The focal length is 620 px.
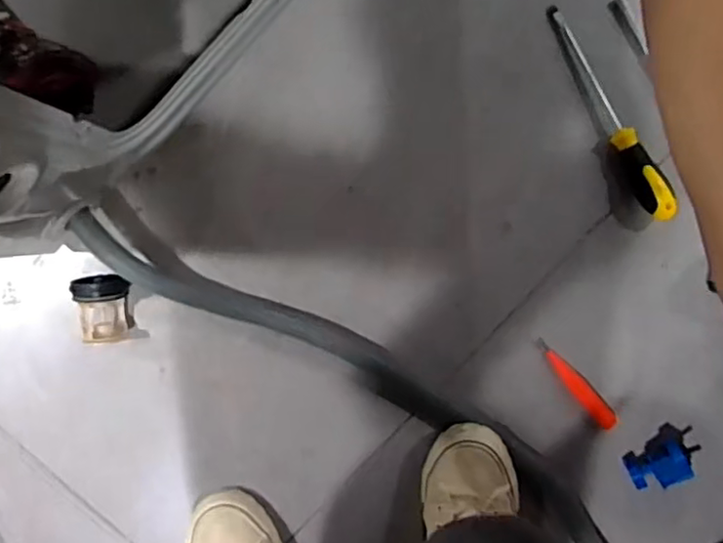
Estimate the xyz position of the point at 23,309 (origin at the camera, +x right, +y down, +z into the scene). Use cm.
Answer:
(-34.6, 3.8, 64.0)

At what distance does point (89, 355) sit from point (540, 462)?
19.17 inches

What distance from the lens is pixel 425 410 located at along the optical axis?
0.658 metres

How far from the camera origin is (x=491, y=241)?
0.660 metres

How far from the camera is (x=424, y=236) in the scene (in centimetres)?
65.8

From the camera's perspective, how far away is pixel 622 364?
671 millimetres

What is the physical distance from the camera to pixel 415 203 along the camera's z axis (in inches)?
25.83

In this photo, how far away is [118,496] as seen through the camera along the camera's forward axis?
662 mm

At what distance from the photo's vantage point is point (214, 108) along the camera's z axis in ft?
2.053

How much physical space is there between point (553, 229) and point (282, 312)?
301 millimetres

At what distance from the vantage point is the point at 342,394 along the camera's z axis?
2.129 feet

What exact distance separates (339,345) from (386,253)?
10.9 cm

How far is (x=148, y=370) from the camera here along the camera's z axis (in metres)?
0.649

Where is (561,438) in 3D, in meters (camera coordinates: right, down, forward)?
(0.213, 0.178, 0.658)

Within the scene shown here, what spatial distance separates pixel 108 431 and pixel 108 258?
193mm

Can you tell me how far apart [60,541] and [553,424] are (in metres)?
0.538

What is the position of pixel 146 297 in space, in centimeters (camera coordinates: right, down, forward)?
(-22.2, 2.7, 64.3)

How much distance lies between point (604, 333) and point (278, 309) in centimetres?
35.3
